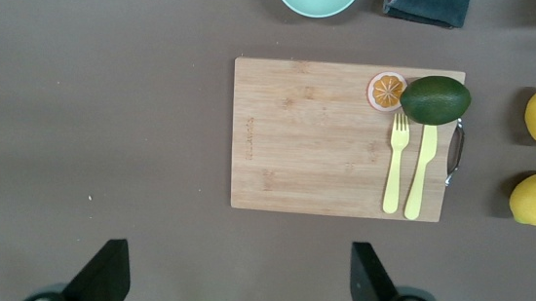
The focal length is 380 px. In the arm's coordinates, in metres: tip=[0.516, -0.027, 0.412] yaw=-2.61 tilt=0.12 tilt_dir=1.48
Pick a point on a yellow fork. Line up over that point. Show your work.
Yellow fork: at (399, 141)
Going straight down, the gripper lands at: (277, 96)
Offset right in the picture ≈ 0.178 m
Offset up in the picture ≈ -0.066 m
Picture right, in the arm's axes = (cos(yaw), sin(yaw)) = (cos(-2.61), sin(-2.61)) = (-0.862, -0.507)
Picture up, in the arm's axes = (-sin(yaw), cos(yaw)) = (0.507, -0.862)
Move = offset right × picture right + offset up × picture up = 0.178 × (-0.862, -0.507) + (-0.066) × (0.507, -0.862) = (-0.187, -0.033) m
Goal = tip + move = (0.516, -0.027) + (-0.187, -0.033) = (0.329, -0.060) m
Length of the move = √((-0.187)² + (-0.033)²) = 0.190 m
Lined up to begin with (within 0.02 m)? 0.190 ≥ 0.02, so no
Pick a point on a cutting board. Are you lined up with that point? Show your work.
Cutting board: at (312, 151)
Going straight down, the gripper lands at: (277, 96)
Offset right in the picture ≈ 0.053 m
Offset up in the picture ≈ -0.084 m
Picture right, in the arm's axes = (cos(yaw), sin(yaw)) = (cos(-2.61), sin(-2.61)) = (-0.862, -0.507)
Picture up, in the arm's axes = (-sin(yaw), cos(yaw)) = (0.507, -0.862)
Move = offset right × picture right + offset up × picture up = 0.053 × (-0.862, -0.507) + (-0.084) × (0.507, -0.862) = (-0.088, 0.046) m
Goal = tip + move = (0.516, -0.027) + (-0.088, 0.046) = (0.428, 0.019) m
Length of the move = √((-0.088)² + 0.046²) = 0.099 m
Lined up (within 0.02 m)? 0.099 ≥ 0.02, so no
